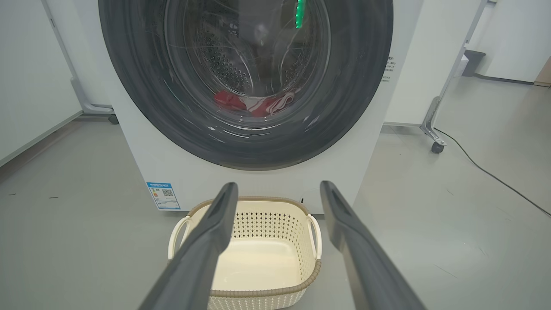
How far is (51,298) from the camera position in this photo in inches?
16.93

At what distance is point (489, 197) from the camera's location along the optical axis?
776 millimetres

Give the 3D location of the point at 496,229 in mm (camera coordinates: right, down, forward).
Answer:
(718, 206, 655)

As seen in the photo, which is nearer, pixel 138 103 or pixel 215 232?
pixel 215 232

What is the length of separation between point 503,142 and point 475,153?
1.113ft

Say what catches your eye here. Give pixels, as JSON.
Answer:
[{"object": "green light", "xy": [299, 9]}]

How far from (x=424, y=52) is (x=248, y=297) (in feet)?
3.674

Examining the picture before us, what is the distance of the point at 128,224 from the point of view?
60.2 centimetres

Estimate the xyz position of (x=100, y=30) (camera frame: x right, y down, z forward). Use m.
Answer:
(-0.307, -0.239, 0.352)

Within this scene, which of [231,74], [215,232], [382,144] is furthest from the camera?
[382,144]

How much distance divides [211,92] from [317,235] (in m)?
0.375

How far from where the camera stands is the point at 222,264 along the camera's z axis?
0.520m

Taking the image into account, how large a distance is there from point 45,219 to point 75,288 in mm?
294

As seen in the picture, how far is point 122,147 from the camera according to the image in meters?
0.907

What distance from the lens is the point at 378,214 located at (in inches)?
27.00

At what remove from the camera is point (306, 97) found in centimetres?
43.7

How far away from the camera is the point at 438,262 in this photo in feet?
1.820

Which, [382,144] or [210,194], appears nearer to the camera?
[210,194]
